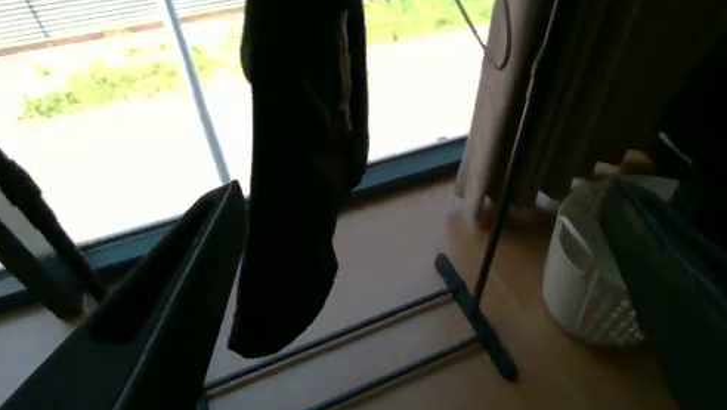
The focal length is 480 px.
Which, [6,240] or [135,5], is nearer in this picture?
[6,240]

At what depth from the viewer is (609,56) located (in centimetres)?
122.3

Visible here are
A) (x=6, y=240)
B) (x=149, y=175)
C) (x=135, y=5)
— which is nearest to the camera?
(x=6, y=240)

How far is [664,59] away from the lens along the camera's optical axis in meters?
1.337

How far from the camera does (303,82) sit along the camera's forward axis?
0.462m

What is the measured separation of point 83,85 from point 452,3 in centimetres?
100.2

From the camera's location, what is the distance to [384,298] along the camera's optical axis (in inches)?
57.53

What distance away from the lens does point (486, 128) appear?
1376mm

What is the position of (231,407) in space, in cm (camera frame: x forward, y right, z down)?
(125.9, -34.2, 52.6)

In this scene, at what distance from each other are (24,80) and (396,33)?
936 mm

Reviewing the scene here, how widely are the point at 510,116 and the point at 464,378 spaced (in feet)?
2.356

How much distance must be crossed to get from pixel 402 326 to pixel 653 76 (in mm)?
1038

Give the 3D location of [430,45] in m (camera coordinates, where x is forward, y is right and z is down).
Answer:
(1.466, 0.205, -0.484)

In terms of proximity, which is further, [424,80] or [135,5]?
[424,80]

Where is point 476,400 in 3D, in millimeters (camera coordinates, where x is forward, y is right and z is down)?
(1241, 297, 513)

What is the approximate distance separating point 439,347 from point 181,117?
966 millimetres

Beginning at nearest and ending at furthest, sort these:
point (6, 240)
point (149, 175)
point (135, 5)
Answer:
1. point (6, 240)
2. point (135, 5)
3. point (149, 175)

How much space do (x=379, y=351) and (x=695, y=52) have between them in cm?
126.8

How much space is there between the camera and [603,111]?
1370mm

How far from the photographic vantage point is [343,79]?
55.1 cm

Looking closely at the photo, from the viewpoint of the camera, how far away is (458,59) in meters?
1.545

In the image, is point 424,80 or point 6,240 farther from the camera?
point 424,80

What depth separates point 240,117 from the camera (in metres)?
1.437
